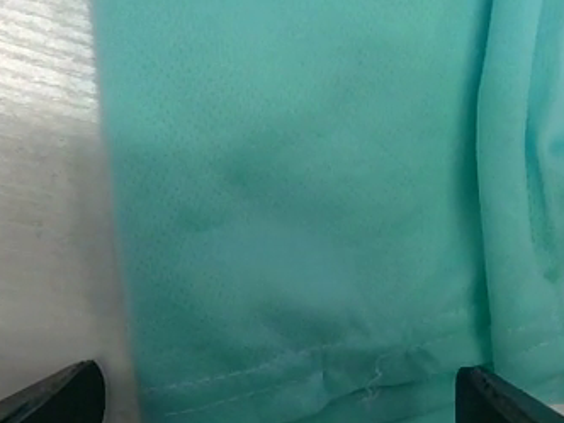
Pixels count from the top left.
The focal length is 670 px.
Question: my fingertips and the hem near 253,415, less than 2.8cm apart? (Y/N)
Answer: Y.

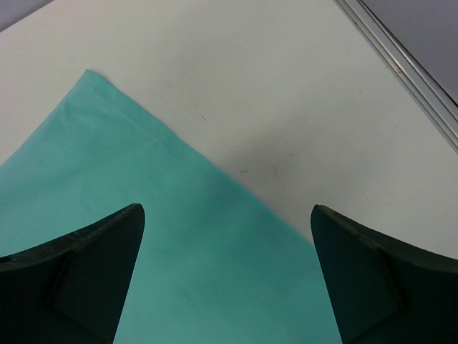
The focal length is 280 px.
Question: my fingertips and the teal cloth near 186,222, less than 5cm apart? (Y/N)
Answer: N.

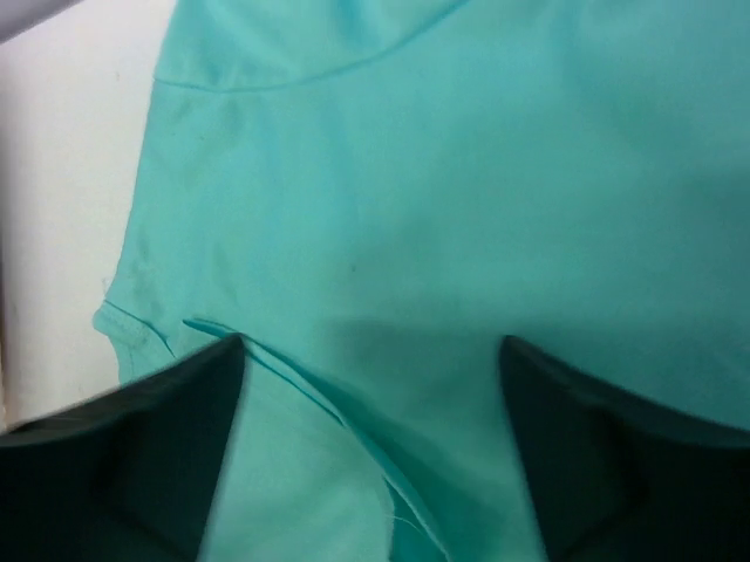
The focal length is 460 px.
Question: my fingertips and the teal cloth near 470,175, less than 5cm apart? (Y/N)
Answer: N.

